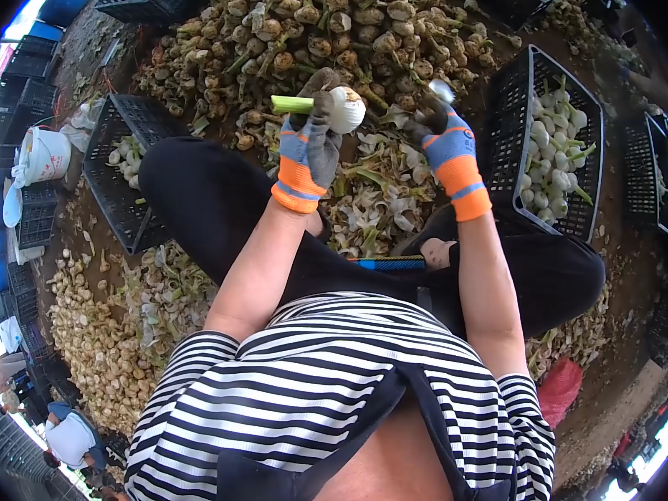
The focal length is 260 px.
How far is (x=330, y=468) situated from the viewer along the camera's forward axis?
107 mm

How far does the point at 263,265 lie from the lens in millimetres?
307

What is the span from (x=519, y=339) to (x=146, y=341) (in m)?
1.028

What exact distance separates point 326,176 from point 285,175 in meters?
0.048

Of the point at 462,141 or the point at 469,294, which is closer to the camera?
the point at 462,141

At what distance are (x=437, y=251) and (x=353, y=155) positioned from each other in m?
0.322

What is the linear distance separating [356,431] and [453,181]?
27.6 cm

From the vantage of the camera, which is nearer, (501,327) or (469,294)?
(501,327)

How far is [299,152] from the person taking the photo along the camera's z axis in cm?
25.6

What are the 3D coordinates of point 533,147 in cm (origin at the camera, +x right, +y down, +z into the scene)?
(47.6, -25.1, 43.6)

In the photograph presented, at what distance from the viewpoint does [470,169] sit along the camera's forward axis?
266 millimetres

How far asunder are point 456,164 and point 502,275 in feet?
0.492

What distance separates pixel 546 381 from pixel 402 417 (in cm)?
90.2

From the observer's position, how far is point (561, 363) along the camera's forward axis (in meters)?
0.596

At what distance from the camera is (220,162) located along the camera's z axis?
29.8 cm

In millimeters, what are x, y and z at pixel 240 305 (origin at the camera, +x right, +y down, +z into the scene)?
(-119, 70, 306)

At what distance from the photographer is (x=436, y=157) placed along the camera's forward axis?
0.912 feet

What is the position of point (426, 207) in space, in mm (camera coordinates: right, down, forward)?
(234, -111, 618)

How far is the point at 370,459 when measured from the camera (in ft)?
0.429

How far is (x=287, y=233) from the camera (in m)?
0.308
